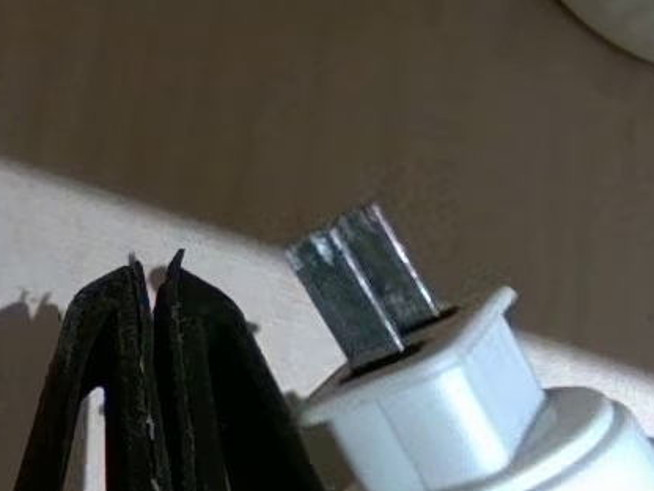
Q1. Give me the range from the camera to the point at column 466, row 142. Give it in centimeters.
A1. Around 20.7 cm

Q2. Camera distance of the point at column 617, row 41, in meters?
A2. Around 0.217 m

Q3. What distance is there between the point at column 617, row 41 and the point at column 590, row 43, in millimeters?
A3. Around 6 mm

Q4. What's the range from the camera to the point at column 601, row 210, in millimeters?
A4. Around 216 mm

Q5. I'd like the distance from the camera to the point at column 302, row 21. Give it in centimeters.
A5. Around 19.8 cm

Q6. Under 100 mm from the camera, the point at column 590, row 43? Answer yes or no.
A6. No

